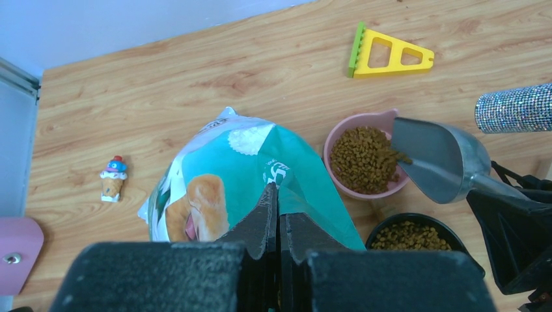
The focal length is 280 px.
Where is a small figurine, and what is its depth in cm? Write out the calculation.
Location: (114, 175)
Opposite edges: (104, 201), (120, 157)
Apparent span = √((120 − 104)² + (201 − 157)²) = 47 px
True span ≈ 7.8 cm
Distance from the camera = focal length × true span / apparent span = 280 × 7.8 / 47 = 46.5 cm
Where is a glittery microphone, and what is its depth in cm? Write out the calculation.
Location: (512, 110)
Opposite edges: (513, 89), (514, 132)
Apparent span = √((514 − 513)² + (132 − 89)²) = 43 px
True span ≈ 3.6 cm
Distance from the camera = focal length × true span / apparent span = 280 × 3.6 / 43 = 23.4 cm
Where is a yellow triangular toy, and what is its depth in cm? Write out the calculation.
Location: (366, 37)
Opposite edges: (352, 48), (430, 67)
Apparent span = √((430 − 352)² + (67 − 48)²) = 80 px
True span ≈ 13.3 cm
Distance from the camera = focal length × true span / apparent span = 280 × 13.3 / 80 = 46.5 cm
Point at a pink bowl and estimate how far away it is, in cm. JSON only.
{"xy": [378, 119], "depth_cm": 41.5}
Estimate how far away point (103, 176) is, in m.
0.467
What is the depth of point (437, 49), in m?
0.487
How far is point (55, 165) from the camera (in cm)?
53.2
